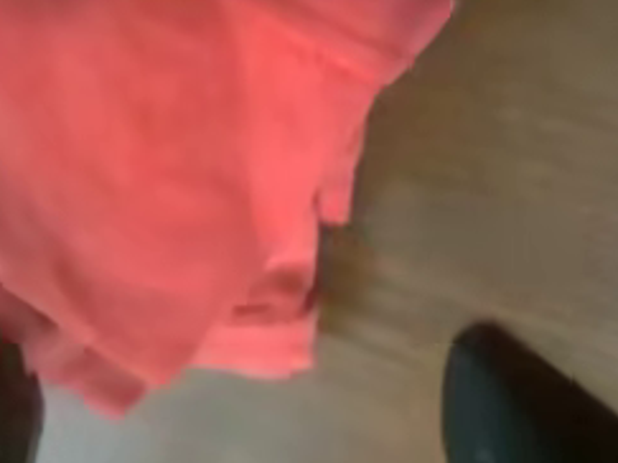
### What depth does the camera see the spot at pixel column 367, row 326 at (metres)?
0.192m

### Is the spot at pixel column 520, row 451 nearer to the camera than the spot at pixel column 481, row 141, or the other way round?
the spot at pixel column 520, row 451

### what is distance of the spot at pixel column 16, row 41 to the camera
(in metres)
0.130m

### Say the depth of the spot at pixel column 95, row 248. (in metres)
0.151m

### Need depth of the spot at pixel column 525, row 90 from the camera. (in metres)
0.143m

